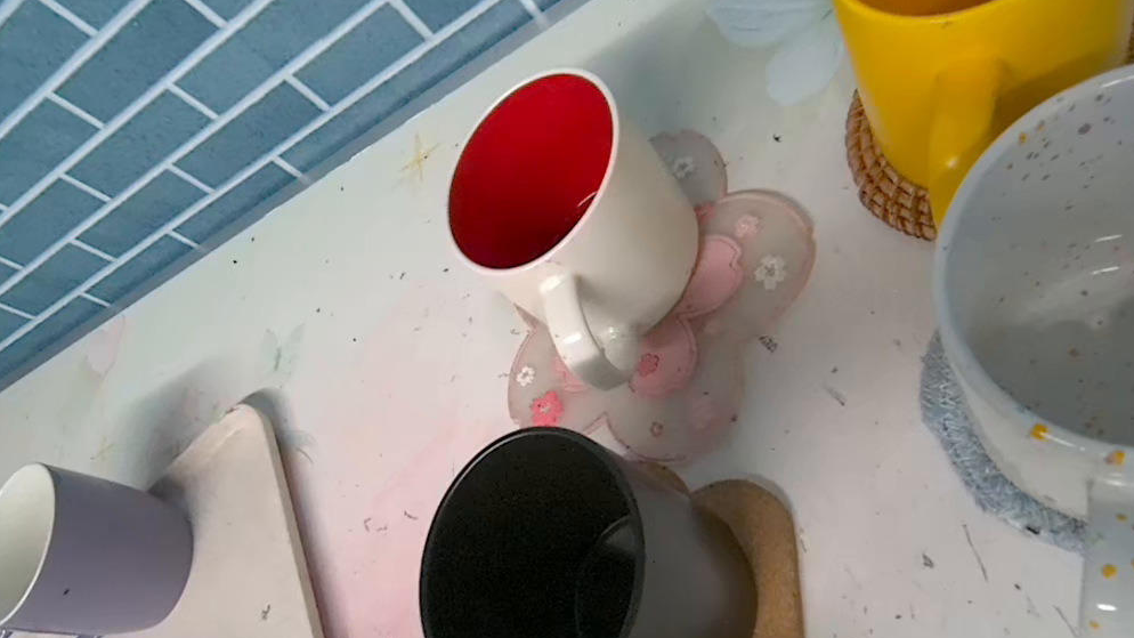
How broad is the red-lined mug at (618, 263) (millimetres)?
Approximately 78 mm.

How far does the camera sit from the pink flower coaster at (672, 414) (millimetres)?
Approximately 335 mm.

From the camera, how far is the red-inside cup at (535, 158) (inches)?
Approximately 13.6 in.

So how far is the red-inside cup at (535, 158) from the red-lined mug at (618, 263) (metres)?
Approximately 0.073 m.

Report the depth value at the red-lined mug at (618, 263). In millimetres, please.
Approximately 306 mm.

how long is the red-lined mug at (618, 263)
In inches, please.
Approximately 4.4 in.

